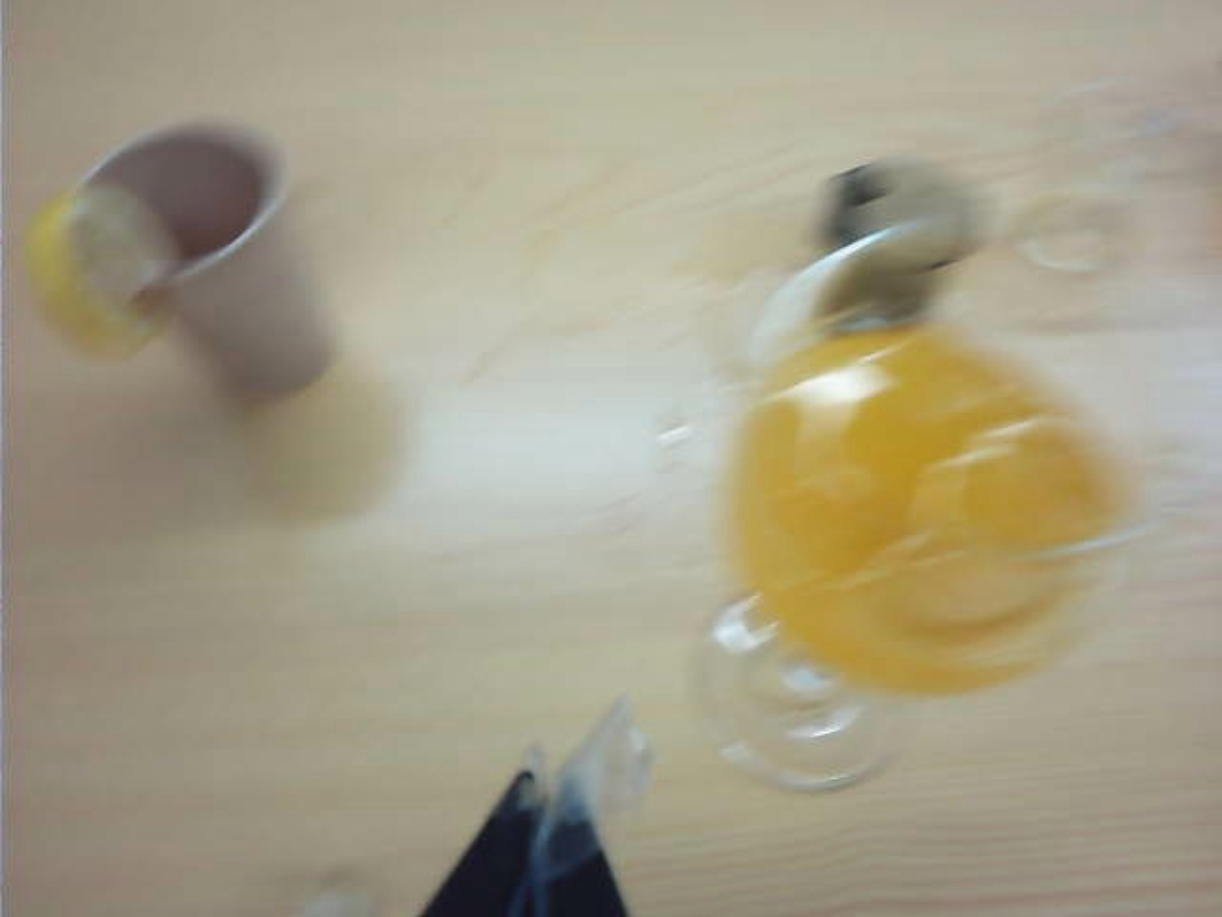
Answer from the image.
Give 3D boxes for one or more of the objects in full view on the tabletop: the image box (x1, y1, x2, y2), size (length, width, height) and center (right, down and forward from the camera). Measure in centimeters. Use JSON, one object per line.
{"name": "pink cup", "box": [86, 124, 334, 394], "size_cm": [7.4, 5.8, 9.0], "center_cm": [-14.5, -7.4, 35.3]}

